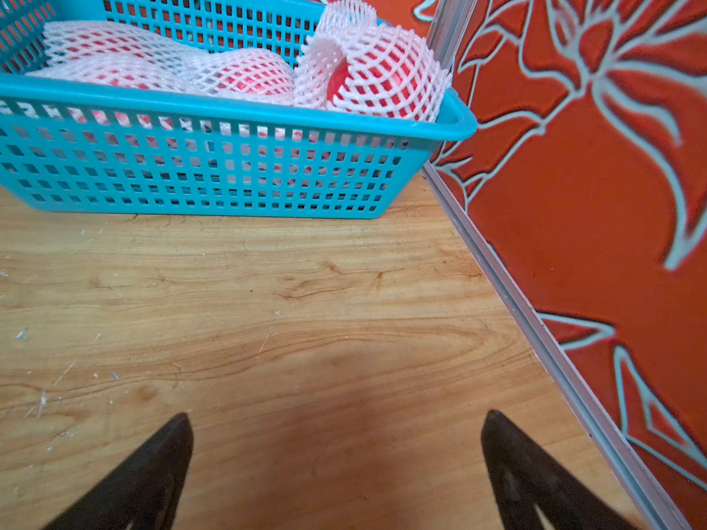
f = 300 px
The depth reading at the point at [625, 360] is 24.7 centimetres.
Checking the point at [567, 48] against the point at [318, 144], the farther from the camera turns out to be the point at [567, 48].
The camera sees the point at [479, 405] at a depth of 20.0 centimetres.
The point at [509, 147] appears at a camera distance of 33.1 centimetres.
